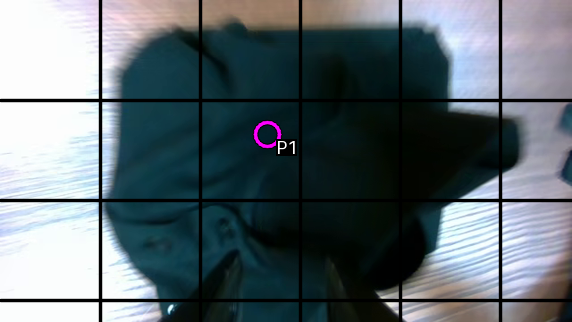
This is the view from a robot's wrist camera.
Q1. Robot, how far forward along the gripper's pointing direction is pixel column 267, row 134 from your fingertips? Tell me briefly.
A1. 4.9 in.

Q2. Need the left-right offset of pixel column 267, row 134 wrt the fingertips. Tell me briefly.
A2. I'd say 0.5 in left.

